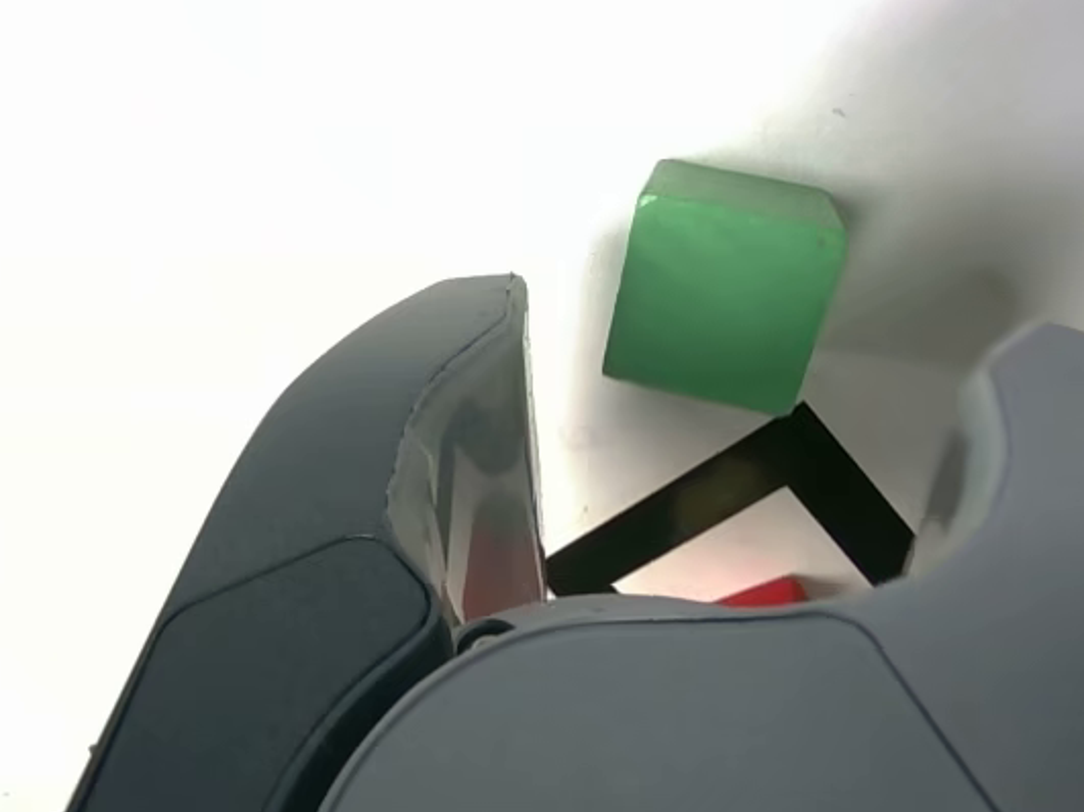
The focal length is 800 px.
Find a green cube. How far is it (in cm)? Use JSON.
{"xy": [733, 264], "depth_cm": 15.2}
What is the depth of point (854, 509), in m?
0.210
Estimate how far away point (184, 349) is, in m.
0.242
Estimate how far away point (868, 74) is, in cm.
16.8
